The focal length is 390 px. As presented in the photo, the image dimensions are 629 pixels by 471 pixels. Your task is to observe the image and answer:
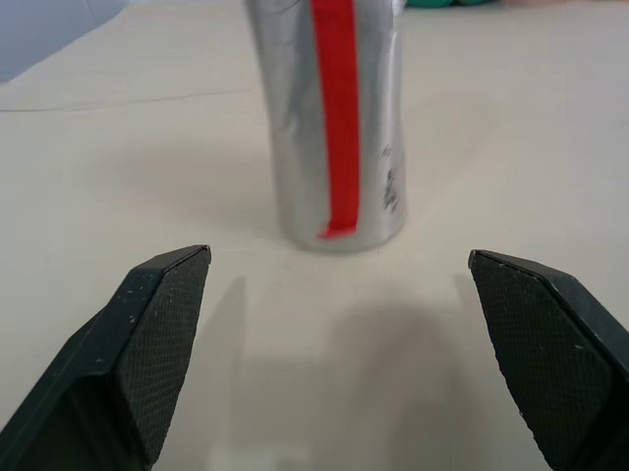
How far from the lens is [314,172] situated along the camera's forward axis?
12.4 centimetres

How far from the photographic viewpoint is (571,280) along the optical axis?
7.3 centimetres

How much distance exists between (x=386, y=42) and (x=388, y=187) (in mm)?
46

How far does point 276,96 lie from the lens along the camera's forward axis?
0.117 meters

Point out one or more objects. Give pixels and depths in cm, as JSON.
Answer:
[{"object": "jar", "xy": [334, 119], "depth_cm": 11.1}]

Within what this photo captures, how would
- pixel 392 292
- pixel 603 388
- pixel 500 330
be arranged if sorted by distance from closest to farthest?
pixel 603 388, pixel 500 330, pixel 392 292

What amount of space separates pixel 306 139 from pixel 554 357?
85 mm

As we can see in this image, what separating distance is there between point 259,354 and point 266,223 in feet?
0.184

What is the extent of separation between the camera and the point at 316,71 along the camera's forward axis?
0.343 ft

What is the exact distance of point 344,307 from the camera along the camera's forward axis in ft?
0.391

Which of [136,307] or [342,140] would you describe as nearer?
[136,307]

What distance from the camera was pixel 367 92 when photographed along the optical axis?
108 millimetres

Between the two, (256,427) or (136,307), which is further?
(256,427)

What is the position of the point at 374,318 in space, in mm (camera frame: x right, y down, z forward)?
(18, 24, 113)

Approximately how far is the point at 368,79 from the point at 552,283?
0.069 meters

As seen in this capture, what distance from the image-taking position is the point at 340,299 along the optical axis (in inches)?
4.80

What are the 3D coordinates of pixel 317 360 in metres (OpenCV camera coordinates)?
(0.001, 0.034, 0.107)

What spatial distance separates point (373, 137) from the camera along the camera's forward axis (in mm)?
116
